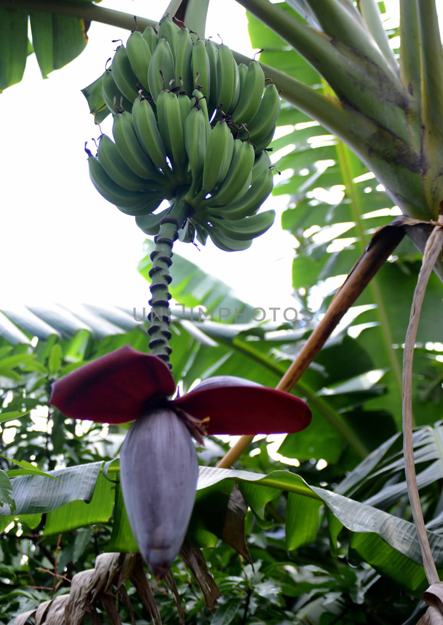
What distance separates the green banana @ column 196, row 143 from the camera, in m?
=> 1.005
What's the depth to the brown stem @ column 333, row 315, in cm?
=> 139.0
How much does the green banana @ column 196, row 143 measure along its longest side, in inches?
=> 4.7
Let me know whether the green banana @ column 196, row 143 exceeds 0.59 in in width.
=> Yes
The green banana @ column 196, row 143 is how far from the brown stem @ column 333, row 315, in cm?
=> 50.7
